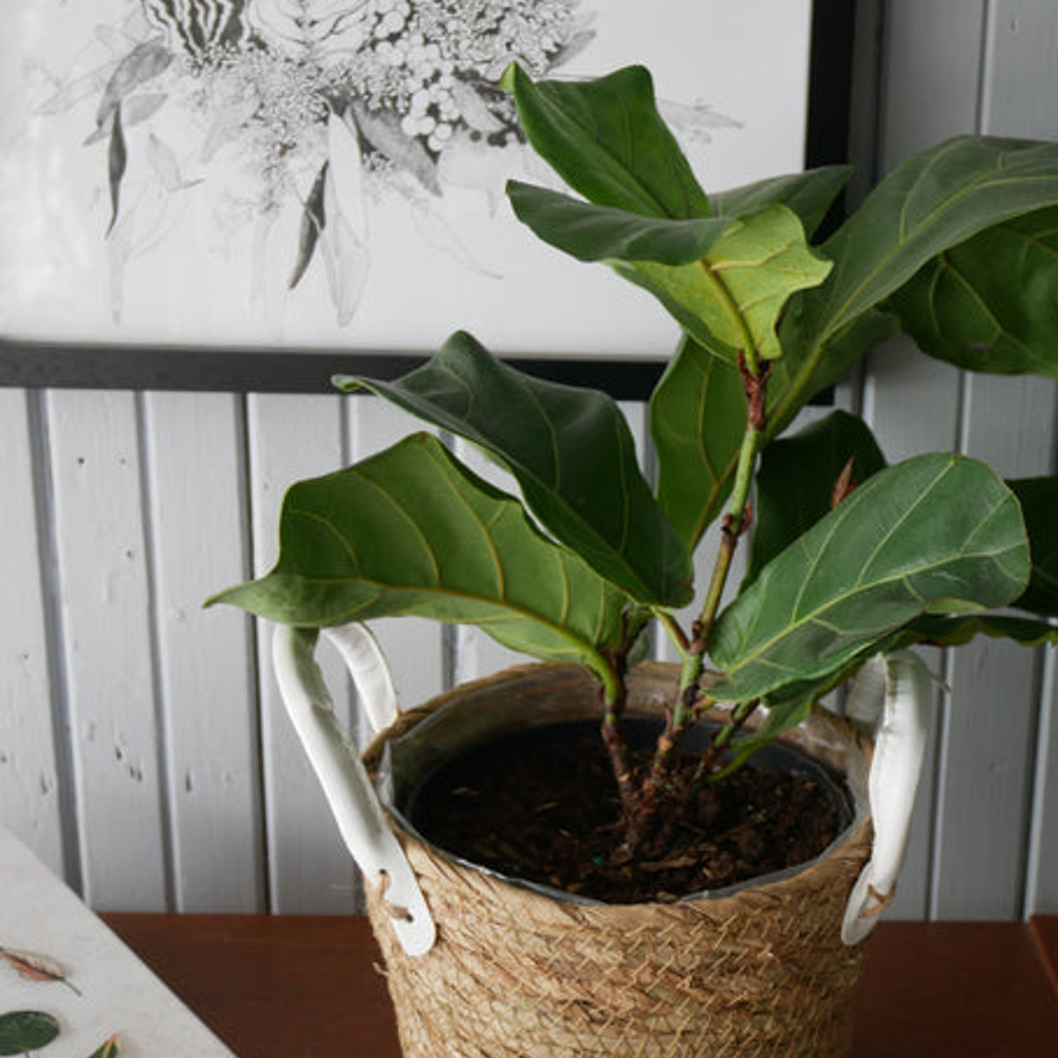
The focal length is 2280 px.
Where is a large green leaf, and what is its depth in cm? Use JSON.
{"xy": [432, 558], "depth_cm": 92.7}
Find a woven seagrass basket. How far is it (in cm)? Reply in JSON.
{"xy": [621, 1019], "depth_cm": 90.2}
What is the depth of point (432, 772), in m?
1.029
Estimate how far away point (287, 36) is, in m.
1.127
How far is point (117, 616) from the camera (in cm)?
122.0
